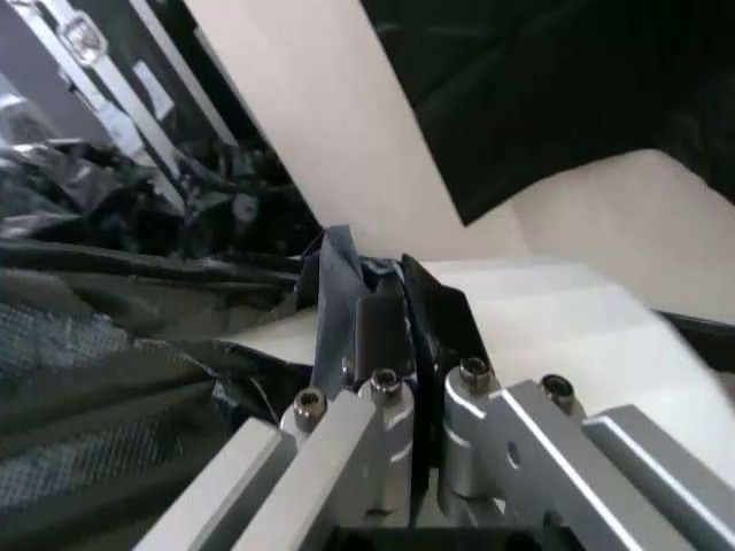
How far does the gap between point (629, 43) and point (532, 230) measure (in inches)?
8.10

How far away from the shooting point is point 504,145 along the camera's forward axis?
1.139 feet

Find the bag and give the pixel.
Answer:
[258, 301]

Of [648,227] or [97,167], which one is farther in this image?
[97,167]

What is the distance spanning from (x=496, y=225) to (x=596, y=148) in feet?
0.556

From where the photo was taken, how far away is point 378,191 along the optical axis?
603mm

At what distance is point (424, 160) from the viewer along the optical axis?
0.492 metres

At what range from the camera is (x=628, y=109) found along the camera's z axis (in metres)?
0.291

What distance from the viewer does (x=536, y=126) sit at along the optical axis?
1.091 ft

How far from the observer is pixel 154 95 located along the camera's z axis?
3.198 feet

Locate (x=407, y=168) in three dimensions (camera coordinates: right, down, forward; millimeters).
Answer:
(61, -119, 525)

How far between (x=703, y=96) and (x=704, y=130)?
0.019 meters

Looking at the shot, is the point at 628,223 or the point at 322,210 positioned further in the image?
the point at 322,210

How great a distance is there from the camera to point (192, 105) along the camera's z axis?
3.394 feet

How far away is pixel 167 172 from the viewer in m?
1.020

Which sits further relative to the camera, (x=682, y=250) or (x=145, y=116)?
(x=145, y=116)

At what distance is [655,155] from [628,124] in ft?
0.105

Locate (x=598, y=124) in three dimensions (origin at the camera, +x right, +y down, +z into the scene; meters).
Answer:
(0.198, -0.099, 0.311)
